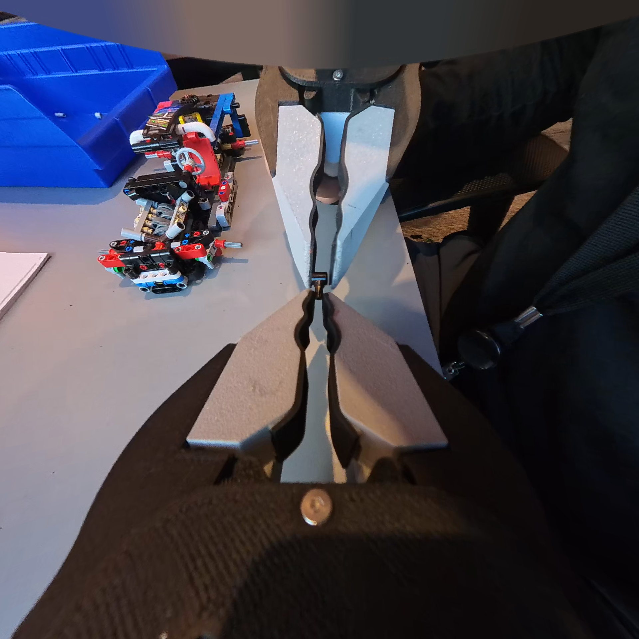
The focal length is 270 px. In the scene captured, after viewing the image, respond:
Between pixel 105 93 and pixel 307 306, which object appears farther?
pixel 105 93

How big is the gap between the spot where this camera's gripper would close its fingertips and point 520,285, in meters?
0.15

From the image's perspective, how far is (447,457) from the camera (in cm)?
6.2

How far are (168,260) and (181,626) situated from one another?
213 mm

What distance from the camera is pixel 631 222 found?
4.90 inches

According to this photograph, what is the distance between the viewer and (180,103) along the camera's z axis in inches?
11.34

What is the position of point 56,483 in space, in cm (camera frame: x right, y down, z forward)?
(-15.7, 9.8, 16.0)

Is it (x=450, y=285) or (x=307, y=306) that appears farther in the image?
(x=450, y=285)

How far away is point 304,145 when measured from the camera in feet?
0.49

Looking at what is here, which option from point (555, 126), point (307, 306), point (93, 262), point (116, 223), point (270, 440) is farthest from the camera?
point (555, 126)

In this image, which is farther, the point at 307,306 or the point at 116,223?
the point at 116,223

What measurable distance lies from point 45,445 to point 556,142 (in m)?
0.59

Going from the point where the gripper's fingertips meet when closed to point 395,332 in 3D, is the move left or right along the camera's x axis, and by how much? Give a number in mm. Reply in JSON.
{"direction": "right", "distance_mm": 54}

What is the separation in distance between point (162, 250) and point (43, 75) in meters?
0.46

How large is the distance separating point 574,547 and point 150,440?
0.26 m

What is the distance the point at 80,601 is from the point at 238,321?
0.572ft

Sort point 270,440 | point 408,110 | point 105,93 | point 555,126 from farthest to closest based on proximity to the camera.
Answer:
point 105,93
point 555,126
point 408,110
point 270,440

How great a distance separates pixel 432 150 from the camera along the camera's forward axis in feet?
0.89

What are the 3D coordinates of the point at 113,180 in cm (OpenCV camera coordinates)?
(-24.6, -16.7, 32.1)

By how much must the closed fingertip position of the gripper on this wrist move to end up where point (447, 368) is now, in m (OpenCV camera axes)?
(0.111, 0.057, 0.079)

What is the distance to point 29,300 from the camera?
239 mm

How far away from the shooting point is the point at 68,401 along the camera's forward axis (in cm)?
18.6

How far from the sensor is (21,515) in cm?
15.3

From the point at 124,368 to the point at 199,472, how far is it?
178mm

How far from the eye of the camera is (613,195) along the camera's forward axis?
0.460ft

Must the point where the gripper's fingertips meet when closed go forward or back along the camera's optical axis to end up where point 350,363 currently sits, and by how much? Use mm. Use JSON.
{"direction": "back", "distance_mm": 65}

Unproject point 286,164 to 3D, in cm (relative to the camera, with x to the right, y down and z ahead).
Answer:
(-1.8, -8.6, 14.9)
